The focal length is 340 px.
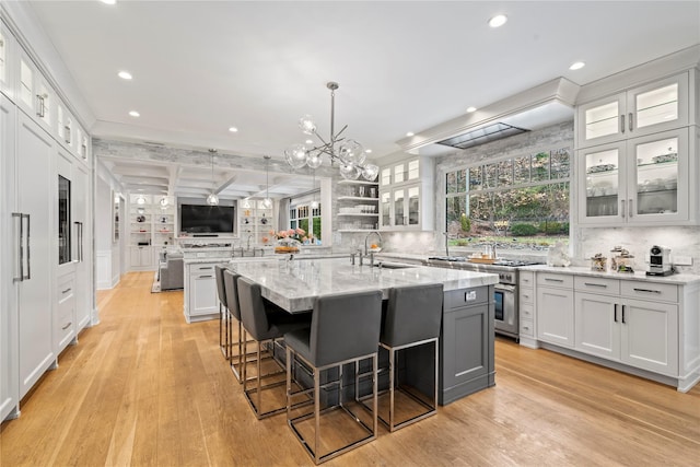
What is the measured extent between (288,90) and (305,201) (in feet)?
25.4

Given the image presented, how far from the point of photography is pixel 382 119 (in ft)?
14.7

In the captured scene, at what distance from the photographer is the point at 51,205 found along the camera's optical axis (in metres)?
2.98

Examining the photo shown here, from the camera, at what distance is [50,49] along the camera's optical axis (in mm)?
2705

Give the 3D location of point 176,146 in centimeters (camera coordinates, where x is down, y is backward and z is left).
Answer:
(-134, -514, 266)

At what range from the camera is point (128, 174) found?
8.03 m

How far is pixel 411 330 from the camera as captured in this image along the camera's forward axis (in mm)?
2148

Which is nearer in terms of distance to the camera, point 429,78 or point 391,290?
point 391,290

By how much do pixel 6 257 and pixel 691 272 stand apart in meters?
5.36

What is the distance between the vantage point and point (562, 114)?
374cm

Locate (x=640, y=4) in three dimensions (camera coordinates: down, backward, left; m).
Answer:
(-1.52, -2.24, -1.94)

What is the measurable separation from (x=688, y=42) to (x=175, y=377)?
5059mm

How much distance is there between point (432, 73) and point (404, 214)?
3045 millimetres

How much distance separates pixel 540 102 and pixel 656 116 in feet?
3.11

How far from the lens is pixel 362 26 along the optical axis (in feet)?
8.09

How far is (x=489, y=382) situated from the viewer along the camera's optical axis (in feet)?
8.84

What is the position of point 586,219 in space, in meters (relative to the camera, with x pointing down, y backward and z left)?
(-0.15, -3.45, -2.44)

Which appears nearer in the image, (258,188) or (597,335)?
(597,335)

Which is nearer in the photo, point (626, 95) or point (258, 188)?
point (626, 95)

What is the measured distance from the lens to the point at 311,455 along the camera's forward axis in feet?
6.21

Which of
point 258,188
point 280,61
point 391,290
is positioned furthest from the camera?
point 258,188

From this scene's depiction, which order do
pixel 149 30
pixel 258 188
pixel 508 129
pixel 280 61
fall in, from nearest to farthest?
pixel 149 30 < pixel 280 61 < pixel 508 129 < pixel 258 188

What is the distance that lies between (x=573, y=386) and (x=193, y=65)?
4257 millimetres
